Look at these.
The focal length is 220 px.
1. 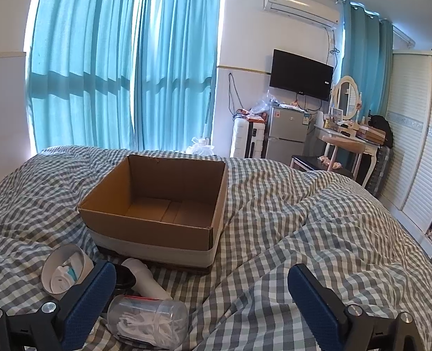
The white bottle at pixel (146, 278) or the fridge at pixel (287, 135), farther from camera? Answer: the fridge
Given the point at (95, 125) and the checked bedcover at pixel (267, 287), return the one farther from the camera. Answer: the point at (95, 125)
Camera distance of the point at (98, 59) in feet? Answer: 4.3 feet
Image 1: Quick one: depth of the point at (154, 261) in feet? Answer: 1.0 feet
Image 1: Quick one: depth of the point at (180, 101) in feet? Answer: 7.6 feet
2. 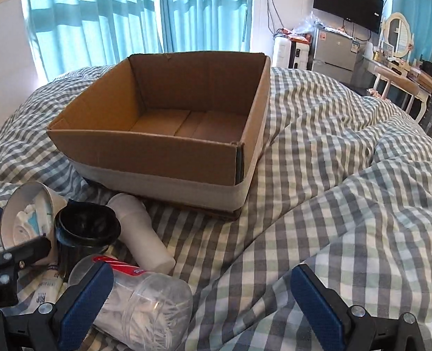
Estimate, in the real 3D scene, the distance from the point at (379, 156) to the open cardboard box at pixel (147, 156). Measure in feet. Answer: 1.1 feet
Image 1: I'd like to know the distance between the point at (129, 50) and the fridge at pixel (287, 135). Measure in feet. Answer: 6.0 feet
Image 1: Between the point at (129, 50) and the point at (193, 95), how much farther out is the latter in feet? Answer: 1.4 feet
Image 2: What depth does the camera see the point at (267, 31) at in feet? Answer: 5.6 feet
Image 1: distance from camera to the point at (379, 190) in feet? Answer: 6.9 feet
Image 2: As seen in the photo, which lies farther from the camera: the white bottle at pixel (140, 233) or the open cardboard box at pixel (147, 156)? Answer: the white bottle
